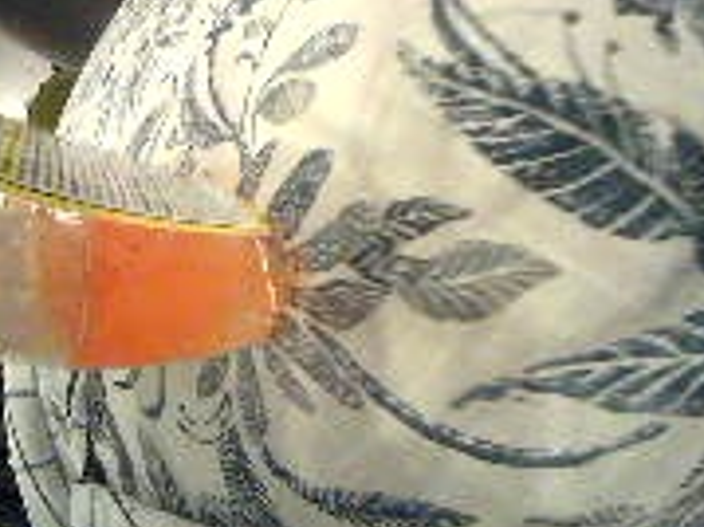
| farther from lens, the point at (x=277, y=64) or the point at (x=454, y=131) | the point at (x=277, y=64) |
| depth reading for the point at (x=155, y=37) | 17.4 cm |
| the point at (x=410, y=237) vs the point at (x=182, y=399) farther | the point at (x=182, y=399) |
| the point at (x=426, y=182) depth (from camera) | 7.1 cm |
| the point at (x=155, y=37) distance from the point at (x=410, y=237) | 28.0 cm |
